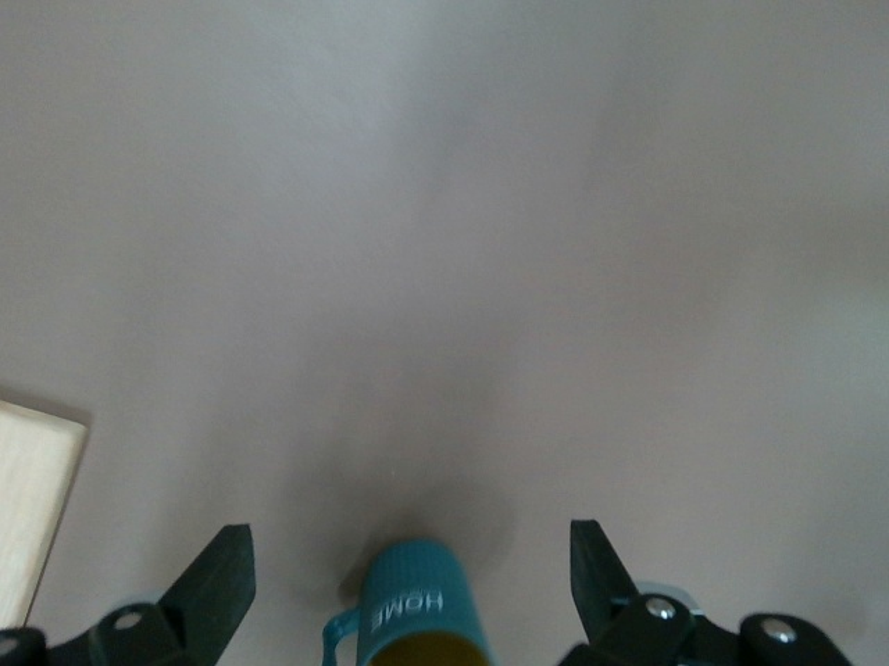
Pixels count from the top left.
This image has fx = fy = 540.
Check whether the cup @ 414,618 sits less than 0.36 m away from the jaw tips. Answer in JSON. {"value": true}
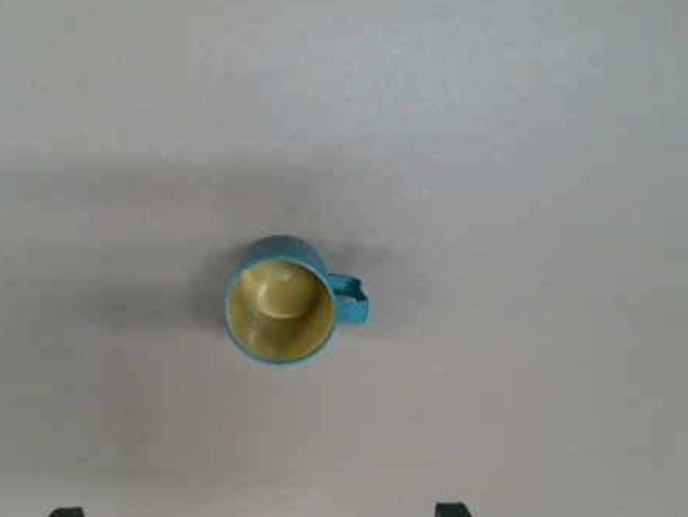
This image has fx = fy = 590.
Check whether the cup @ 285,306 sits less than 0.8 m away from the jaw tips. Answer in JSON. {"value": true}
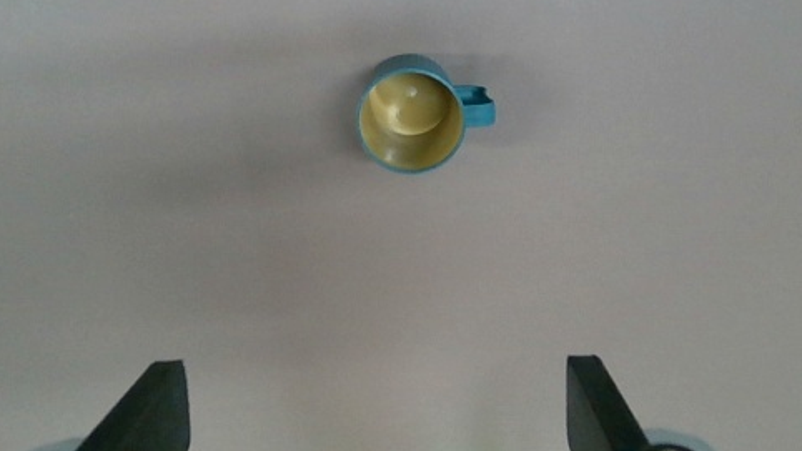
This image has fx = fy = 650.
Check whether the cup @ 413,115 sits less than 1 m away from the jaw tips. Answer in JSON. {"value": true}
